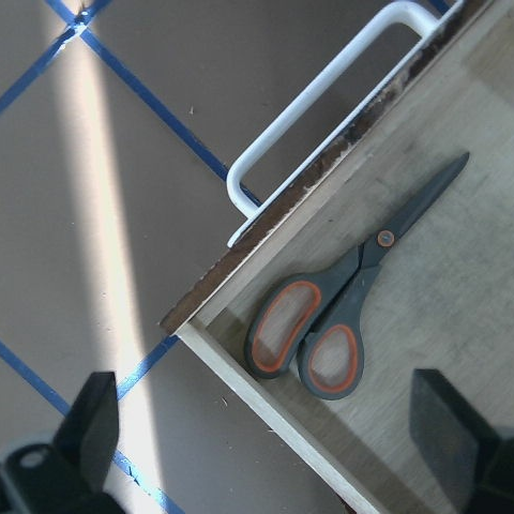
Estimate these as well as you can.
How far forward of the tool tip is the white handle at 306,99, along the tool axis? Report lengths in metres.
About 0.155 metres.
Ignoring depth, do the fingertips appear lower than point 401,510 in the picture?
No.
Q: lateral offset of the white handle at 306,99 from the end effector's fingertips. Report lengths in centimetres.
3.1 centimetres to the right, approximately.
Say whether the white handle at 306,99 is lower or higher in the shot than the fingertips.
In the shot, the white handle at 306,99 appears higher than the fingertips.
